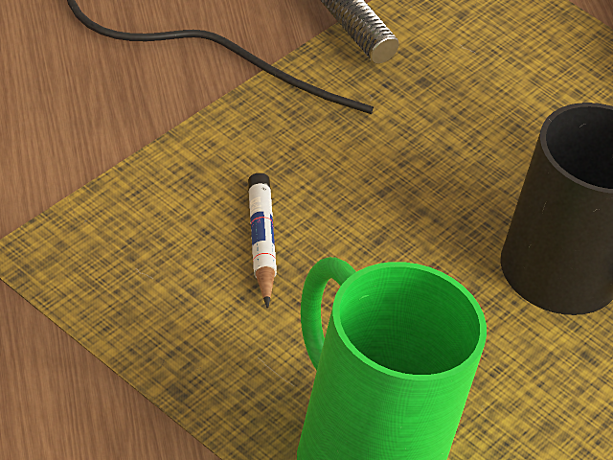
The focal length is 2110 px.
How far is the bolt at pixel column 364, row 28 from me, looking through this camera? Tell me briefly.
The camera is 120.2 cm from the bolt at pixel column 364, row 28.
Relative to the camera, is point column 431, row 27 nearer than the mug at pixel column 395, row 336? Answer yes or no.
no
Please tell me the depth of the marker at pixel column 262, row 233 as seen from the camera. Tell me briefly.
That's 109.1 cm.
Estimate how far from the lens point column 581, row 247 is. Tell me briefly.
I'd estimate 106.4 cm.
